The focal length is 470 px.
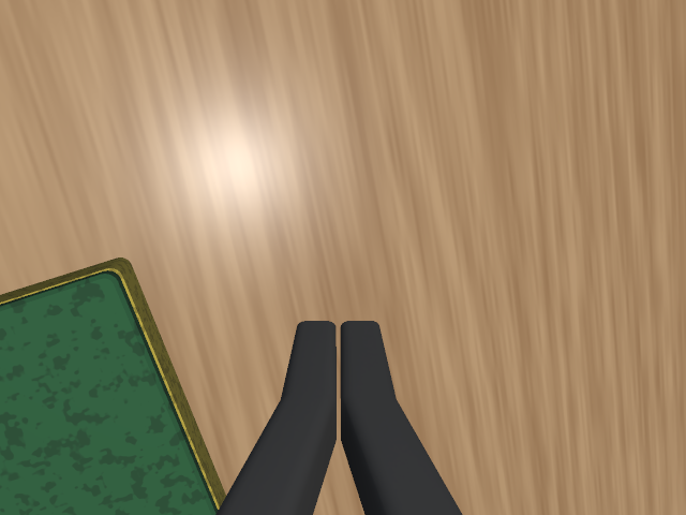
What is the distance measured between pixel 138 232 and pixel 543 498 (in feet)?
0.660

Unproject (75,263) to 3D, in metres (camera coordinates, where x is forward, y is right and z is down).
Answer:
(0.140, -0.080, 0.002)

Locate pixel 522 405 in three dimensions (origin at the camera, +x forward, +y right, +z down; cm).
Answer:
(19.7, 7.5, 6.2)

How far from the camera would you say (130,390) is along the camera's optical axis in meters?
0.125

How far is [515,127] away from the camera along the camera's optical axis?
6.83 inches

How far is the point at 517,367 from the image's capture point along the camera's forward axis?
0.193 m

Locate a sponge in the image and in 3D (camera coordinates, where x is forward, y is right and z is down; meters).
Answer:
[95,405], at (0.123, -0.065, 0.038)

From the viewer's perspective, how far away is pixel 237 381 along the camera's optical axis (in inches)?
6.32

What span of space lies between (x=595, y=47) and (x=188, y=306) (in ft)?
0.573

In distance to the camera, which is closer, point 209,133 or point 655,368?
point 209,133

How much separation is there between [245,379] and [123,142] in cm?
8.5

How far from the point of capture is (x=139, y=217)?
0.143m

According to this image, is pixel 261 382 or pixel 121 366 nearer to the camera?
pixel 121 366

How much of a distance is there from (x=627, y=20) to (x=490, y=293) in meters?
0.116

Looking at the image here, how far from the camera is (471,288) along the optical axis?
0.180m

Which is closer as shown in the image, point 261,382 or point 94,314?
point 94,314

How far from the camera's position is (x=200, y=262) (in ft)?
0.493

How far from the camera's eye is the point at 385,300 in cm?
17.1
